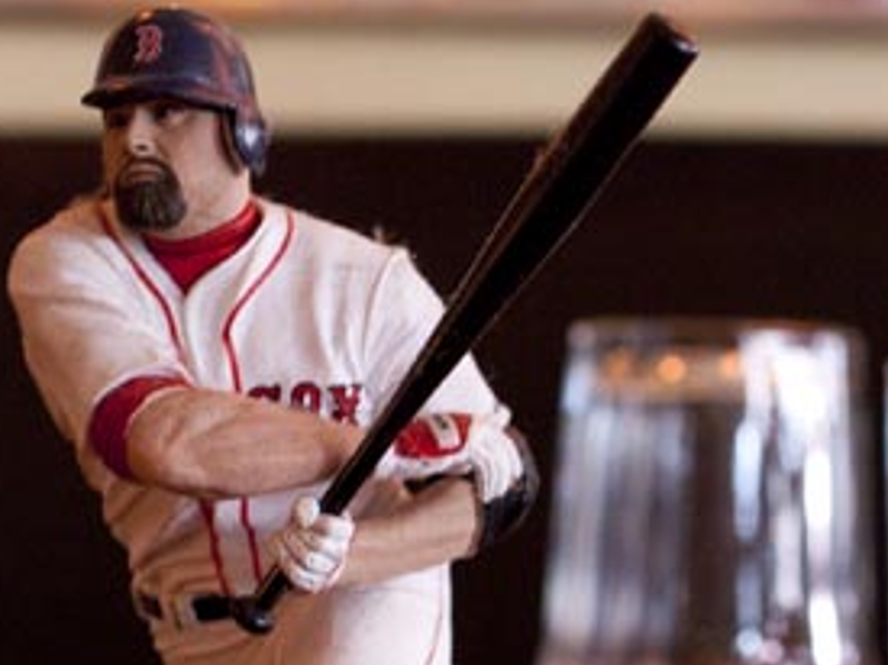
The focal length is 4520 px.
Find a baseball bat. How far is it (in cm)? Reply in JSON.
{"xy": [511, 253], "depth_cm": 56.7}
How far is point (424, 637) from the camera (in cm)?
60.3
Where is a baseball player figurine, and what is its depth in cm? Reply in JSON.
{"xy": [230, 501], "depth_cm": 59.1}
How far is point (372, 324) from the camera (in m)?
0.601
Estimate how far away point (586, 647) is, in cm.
94.7
